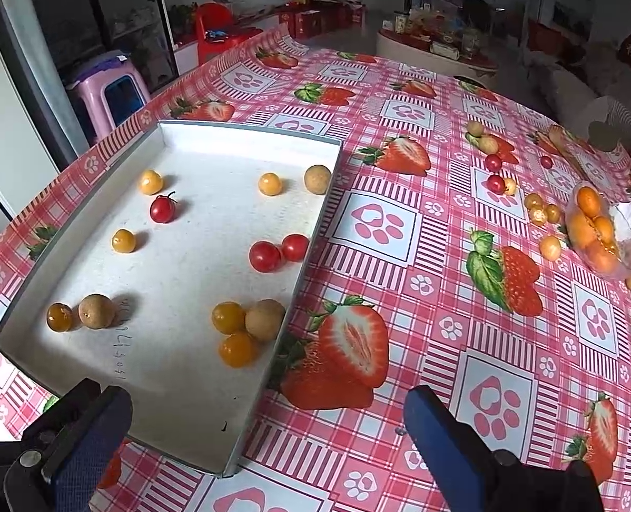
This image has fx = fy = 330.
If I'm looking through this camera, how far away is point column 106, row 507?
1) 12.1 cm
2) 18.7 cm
1
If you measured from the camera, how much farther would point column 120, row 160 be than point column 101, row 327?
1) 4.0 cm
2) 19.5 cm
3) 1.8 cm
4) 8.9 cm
4
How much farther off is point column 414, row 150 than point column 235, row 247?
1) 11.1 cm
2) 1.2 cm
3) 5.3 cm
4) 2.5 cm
1
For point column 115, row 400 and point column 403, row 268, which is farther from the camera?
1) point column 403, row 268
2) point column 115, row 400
1
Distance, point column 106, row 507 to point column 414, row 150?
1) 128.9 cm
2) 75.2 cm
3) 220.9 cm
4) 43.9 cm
4
